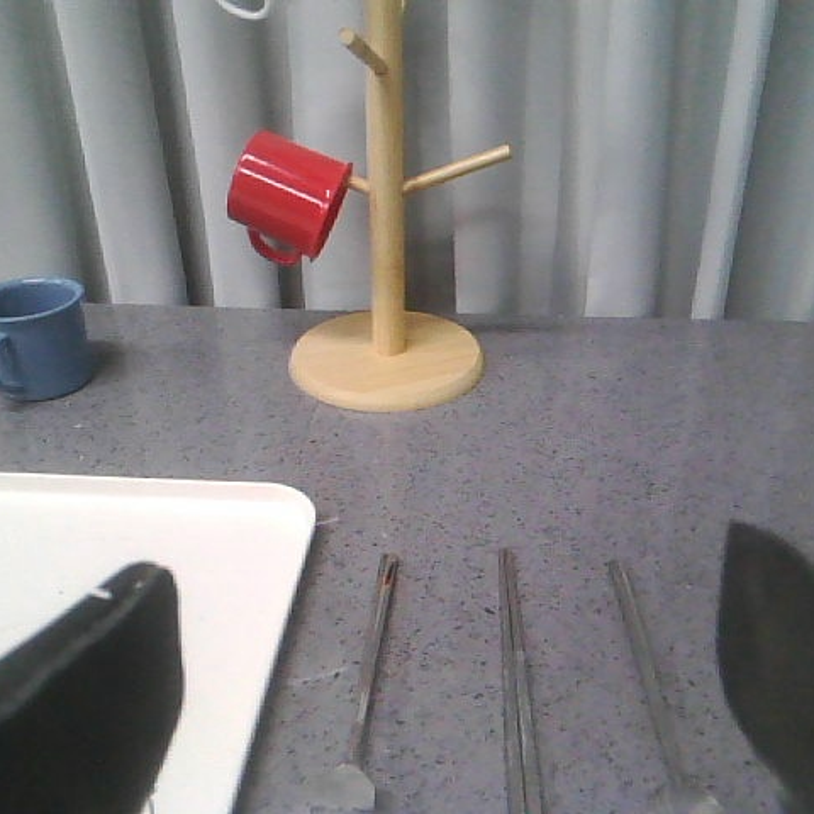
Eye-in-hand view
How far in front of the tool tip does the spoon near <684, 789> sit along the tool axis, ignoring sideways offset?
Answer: Something like 0.164 metres.
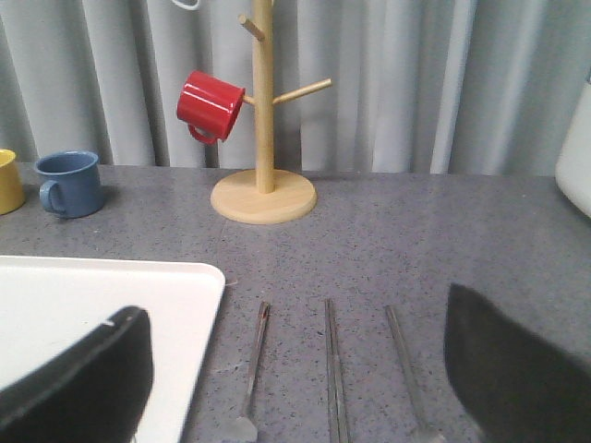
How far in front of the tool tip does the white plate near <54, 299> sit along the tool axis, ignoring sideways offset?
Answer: Something like 0.295 metres.
